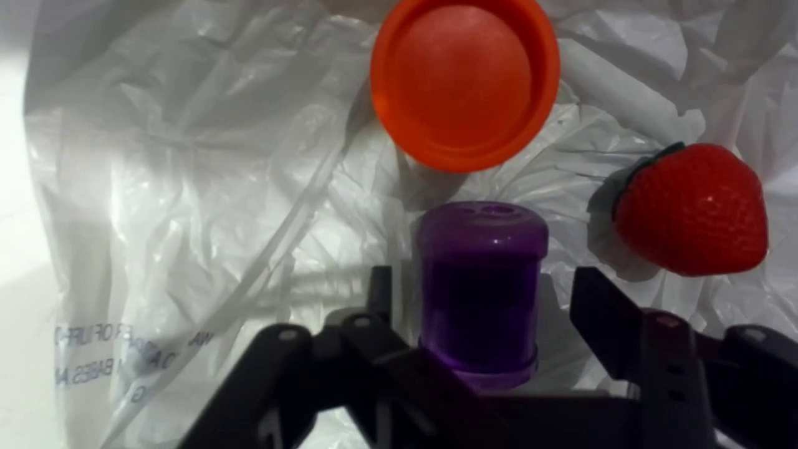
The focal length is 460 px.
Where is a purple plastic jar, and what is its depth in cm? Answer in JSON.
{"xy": [482, 299], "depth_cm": 14.3}
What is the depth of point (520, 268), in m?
0.143
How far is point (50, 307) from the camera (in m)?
0.191
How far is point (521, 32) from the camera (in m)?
0.116
